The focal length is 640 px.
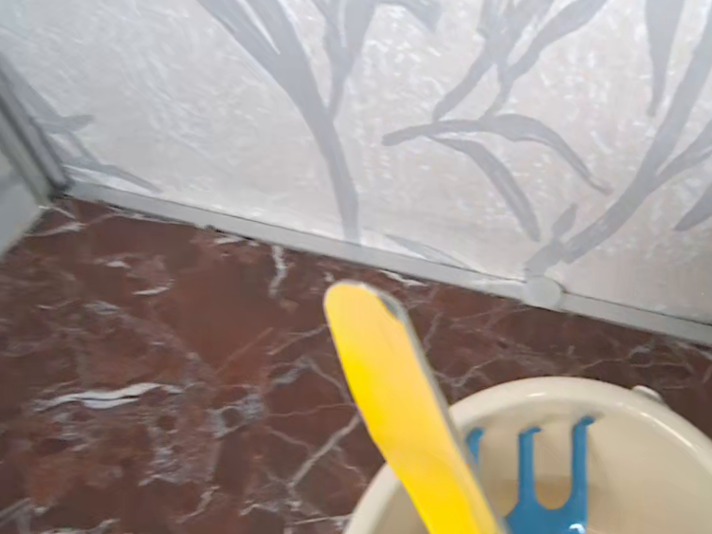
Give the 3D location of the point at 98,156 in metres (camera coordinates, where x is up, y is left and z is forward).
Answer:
(0.123, 0.279, 0.825)

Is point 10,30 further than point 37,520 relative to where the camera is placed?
Yes

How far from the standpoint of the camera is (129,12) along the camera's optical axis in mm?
635

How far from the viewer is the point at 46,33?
707 millimetres

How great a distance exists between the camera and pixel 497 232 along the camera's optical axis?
62.0 cm

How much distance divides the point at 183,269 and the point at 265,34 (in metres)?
0.257

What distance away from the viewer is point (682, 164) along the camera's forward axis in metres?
0.470

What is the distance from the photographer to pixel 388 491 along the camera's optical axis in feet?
1.109

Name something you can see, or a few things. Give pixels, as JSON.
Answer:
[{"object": "blue fork", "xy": [552, 522]}]

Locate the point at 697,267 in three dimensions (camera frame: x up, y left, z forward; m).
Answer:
(-0.002, -0.311, 0.533)

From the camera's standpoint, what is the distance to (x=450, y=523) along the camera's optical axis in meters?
0.107

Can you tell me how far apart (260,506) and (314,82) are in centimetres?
33.0

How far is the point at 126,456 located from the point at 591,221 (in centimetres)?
43.2

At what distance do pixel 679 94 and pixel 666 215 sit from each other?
0.117 meters

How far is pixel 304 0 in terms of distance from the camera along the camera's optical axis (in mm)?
535

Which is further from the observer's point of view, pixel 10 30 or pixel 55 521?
pixel 10 30

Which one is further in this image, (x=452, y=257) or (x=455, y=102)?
(x=452, y=257)

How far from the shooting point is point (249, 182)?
73.9cm
